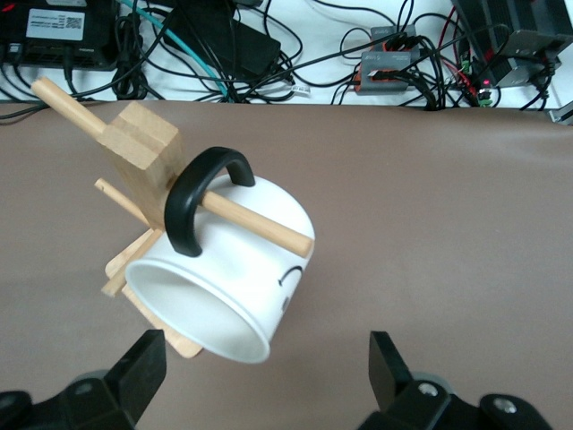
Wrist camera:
Question: Scrolling through this picture from its upper end, which of the white cup at pixel (226,296) or the black handle at pixel (190,187) do you come across first?
Answer: The black handle

Question: Swinging the camera to the left, is the black handle at pixel (190,187) lost from view later or earlier than the middle of the current shot?
Answer: Later

